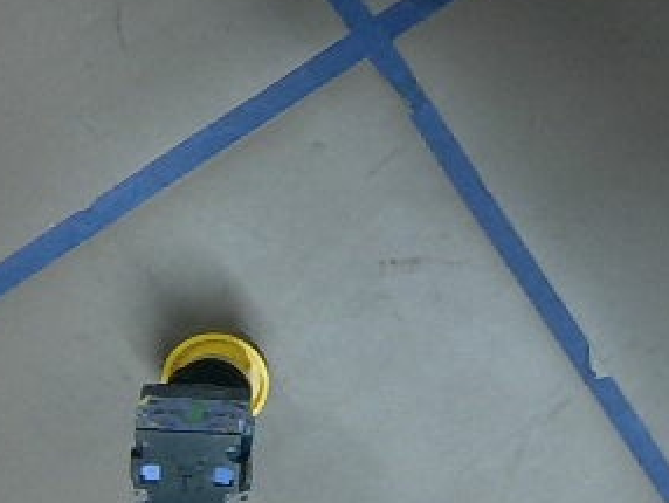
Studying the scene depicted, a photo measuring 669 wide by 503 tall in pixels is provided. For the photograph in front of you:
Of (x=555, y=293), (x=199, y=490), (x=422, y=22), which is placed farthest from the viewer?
(x=555, y=293)

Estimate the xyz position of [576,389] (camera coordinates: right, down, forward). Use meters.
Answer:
(0.095, 0.055, 0.420)

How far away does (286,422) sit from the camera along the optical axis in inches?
16.71

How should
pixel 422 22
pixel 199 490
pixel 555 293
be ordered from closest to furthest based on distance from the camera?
1. pixel 199 490
2. pixel 422 22
3. pixel 555 293

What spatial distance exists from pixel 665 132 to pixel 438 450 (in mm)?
152

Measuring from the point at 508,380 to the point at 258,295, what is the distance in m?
0.10

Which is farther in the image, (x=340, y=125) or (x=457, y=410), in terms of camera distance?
(x=457, y=410)

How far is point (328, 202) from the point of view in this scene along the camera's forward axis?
1.313 ft

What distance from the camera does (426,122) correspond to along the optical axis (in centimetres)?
39.2

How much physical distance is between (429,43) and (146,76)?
0.328ft

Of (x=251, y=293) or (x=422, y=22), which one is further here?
(x=251, y=293)

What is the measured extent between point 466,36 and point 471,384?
134mm

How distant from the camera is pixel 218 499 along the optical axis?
0.35m

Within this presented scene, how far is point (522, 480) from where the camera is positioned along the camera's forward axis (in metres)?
0.43

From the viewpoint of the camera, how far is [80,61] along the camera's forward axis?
387 millimetres

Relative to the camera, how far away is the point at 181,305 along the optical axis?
41.2 centimetres

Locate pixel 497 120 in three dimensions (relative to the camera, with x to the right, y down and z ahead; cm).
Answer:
(5.9, -4.8, 39.1)

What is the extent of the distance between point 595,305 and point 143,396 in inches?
6.70

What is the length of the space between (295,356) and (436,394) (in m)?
0.06

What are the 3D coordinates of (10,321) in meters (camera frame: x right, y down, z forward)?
(-0.118, 0.026, 0.414)

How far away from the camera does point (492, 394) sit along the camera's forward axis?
42.1 cm

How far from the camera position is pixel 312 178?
0.40m

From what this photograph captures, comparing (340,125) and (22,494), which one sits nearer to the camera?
(340,125)
